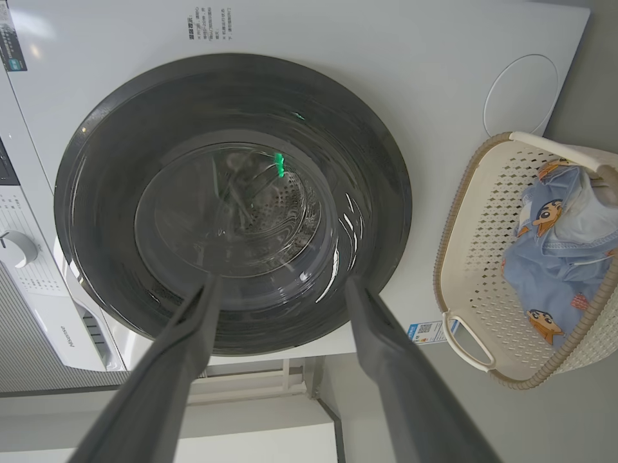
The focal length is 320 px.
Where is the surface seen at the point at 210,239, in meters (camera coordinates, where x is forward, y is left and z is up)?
(0.479, 0.154, -0.013)

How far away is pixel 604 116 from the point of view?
410 mm

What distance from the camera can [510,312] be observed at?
49.8cm

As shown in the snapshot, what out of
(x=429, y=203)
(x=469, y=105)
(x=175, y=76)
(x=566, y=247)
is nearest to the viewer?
(x=175, y=76)

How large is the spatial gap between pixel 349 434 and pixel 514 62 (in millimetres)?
1544

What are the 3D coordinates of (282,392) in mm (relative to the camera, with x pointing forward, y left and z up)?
(1783, 151, -913)

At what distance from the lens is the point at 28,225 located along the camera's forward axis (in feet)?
1.229

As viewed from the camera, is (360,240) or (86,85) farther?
(360,240)

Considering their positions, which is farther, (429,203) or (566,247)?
(429,203)

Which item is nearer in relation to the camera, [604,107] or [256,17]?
[256,17]

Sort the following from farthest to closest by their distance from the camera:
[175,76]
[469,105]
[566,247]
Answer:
1. [469,105]
2. [566,247]
3. [175,76]

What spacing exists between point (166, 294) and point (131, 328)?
0.253 feet

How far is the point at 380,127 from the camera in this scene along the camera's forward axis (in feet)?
1.186

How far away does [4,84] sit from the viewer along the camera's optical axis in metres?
0.288

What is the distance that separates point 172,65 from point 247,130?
10.1cm

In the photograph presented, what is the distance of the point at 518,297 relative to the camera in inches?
18.42

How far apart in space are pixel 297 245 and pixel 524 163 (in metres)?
0.328

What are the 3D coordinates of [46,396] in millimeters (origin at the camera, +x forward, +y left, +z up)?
(1566, 1452, -920)

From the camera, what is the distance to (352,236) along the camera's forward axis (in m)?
0.467

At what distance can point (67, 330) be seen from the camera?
1.597 feet

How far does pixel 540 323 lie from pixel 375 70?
1.283 feet

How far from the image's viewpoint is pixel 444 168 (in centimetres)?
46.2

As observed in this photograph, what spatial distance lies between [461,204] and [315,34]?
0.312 m
